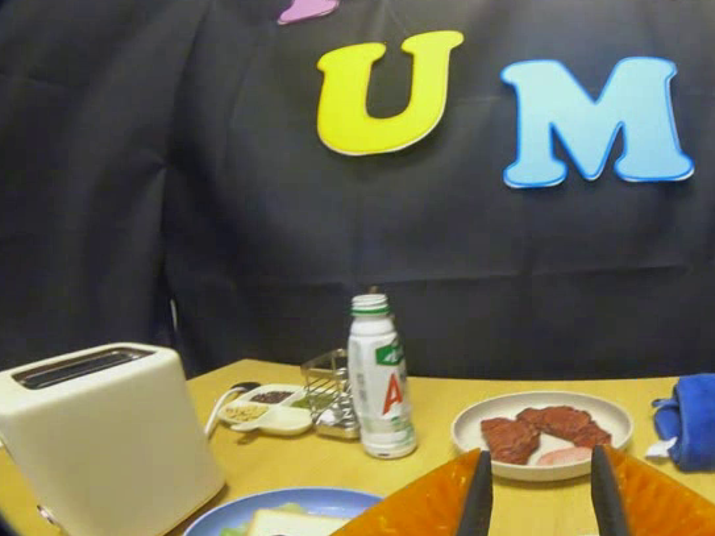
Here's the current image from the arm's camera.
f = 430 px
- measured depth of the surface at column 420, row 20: 82 centimetres
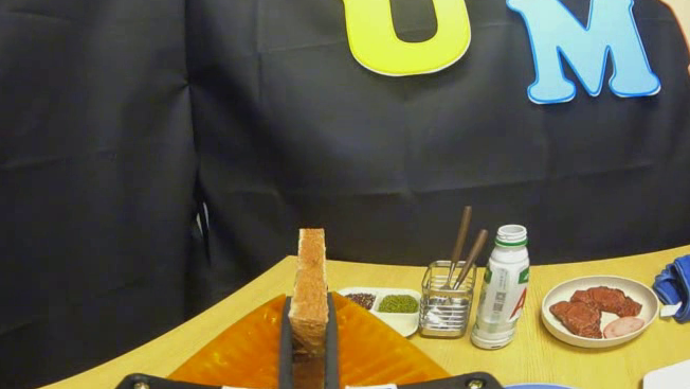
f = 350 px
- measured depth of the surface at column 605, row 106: 57 centimetres
